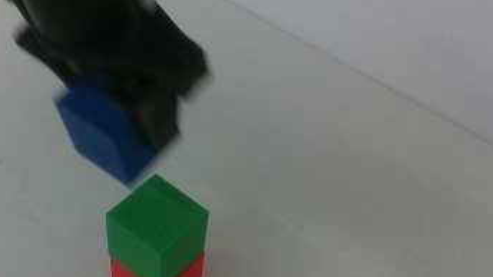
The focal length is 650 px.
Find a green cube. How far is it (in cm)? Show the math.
Location: (158, 221)
Edge pixels: (121, 203), (193, 261)
Size in the image = sqrt((193 - 121)**2 + (261 - 203)**2) = 92 px
True size ~ 6.6 cm
Depth = focal length * true size / size in the image = 650 * 6.6 / 92 = 46.6 cm
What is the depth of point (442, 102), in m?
0.662
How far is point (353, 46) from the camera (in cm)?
70.0
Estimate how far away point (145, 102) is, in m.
0.326
